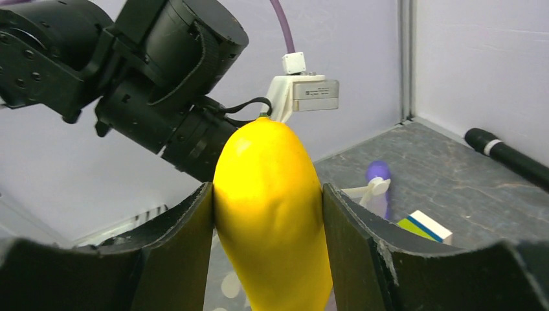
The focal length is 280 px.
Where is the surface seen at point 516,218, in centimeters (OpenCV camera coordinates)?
(39.3, 9.9, 44.7)

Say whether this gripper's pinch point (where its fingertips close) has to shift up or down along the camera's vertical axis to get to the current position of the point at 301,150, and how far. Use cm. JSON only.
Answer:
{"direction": "up", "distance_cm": 2.0}

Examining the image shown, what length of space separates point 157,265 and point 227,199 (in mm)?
61

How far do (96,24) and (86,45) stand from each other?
0.072ft

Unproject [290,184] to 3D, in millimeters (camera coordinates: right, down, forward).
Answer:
(8, 13, 130)

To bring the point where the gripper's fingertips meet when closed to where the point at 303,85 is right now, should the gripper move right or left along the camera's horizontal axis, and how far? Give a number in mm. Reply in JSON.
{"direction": "right", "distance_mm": 26}

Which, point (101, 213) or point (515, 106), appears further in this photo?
point (101, 213)

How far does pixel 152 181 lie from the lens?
2.264 ft

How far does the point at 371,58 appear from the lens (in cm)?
70.1

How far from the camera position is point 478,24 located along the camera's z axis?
52.4 centimetres

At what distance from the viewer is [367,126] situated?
80.2 cm

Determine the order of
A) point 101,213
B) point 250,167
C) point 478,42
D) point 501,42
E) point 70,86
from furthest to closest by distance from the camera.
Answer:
point 101,213 → point 478,42 → point 501,42 → point 70,86 → point 250,167

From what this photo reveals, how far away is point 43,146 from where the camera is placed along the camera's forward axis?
577 mm

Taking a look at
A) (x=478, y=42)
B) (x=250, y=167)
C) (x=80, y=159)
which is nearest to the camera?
(x=250, y=167)

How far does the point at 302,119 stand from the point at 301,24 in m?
0.23

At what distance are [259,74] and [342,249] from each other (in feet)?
1.92

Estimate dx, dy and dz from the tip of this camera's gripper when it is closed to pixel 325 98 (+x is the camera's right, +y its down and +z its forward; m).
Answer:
(0.044, -0.063, 0.077)

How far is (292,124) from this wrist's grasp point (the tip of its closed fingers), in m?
0.59

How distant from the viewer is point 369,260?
7.5 cm

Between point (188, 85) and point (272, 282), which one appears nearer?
point (272, 282)

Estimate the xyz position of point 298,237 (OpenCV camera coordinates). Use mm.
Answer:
(12, 37, 128)

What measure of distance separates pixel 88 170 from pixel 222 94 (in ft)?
1.15

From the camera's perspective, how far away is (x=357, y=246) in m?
0.09

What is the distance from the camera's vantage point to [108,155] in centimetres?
62.8

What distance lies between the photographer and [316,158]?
0.72m

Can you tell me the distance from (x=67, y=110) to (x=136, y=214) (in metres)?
0.61
